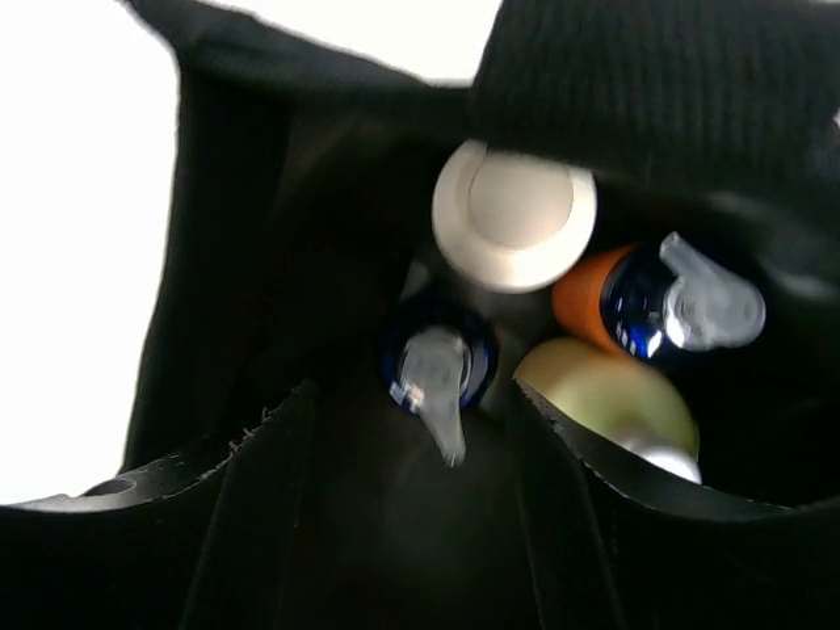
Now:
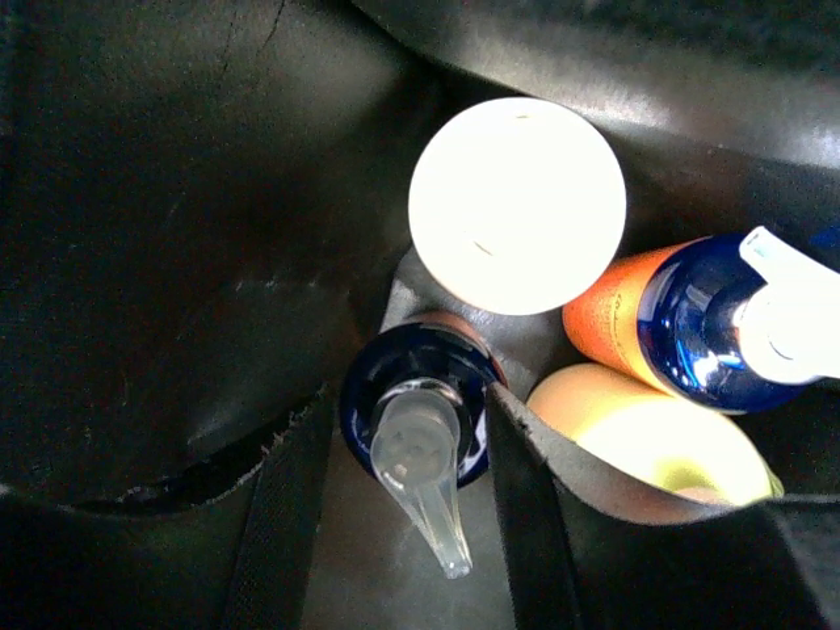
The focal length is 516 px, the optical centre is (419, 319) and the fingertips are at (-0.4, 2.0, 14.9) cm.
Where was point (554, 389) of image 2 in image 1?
[541, 355]
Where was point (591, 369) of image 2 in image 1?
[569, 340]
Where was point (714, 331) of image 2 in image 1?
[651, 311]
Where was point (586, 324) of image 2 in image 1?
[566, 305]
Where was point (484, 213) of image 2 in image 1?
[491, 211]
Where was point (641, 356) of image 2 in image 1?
[602, 329]
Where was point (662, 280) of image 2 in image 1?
[617, 273]
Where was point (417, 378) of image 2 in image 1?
[435, 324]
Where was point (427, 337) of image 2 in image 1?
[441, 301]
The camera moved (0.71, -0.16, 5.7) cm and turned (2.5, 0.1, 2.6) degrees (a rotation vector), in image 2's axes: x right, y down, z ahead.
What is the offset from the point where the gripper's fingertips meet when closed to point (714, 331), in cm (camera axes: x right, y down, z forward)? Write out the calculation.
Match in image 1: (651, 311)
Lens distortion: small
Without the rotation = (651, 311) rotated by (-2.5, -0.1, -2.6) degrees = (650, 323)
Parallax in x = 650 - 714 = -64 px
Pixels from centre = 650 - 419 = 231 px
Depth = (focal length · move right - pixels from centre · move ahead) / parallax = (516 · 0.71 - 231 · 5.7) / (-64) = (366.36 - 1316.7) / (-64) = -950.34 / (-64) = 14.8 cm
Right of the camera = (x - centre x) · depth / focal length = (714 - 419) · 14.8 / 516 = 8.5 cm
Down from the camera = (y - centre y) · depth / focal length = (331 - 319) · 14.8 / 516 = 0.3 cm
From the fingertips = (right, down, depth) - fingertips = (8.5, 0.3, 14.8) - (-0.4, 2.0, 14.9) = (8.9, -1.7, -0.1) cm
Would the fingertips close on that exact spot? no
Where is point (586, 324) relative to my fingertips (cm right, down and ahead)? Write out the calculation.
Match in image 1: (566, 305)
Lens distortion: small
Without the rotation = (566, 305) rotated by (-2.5, -0.1, -2.6) degrees = (565, 321)
Parallax in x = 565 - 586 = -21 px
Pixels from centre = 565 - 419 = 146 px
Depth = (focal length · move right - pixels from centre · move ahead) / parallax = (516 · 0.71 - 146 · 5.7) / (-21) = (366.36 - 832.2) / (-21) = -465.84 / (-21) = 22.2 cm
Right of the camera = (x - centre x) · depth / focal length = (586 - 419) · 22.2 / 516 = 7.2 cm
Down from the camera = (y - centre y) · depth / focal length = (324 - 319) · 22.2 / 516 = 0.2 cm
From the fingertips = (right, down, depth) - fingertips = (7.2, 0.2, 22.2) - (-0.4, 2.0, 14.9) = (7.6, -1.8, 7.3) cm
Would the fingertips close on that exact spot? no
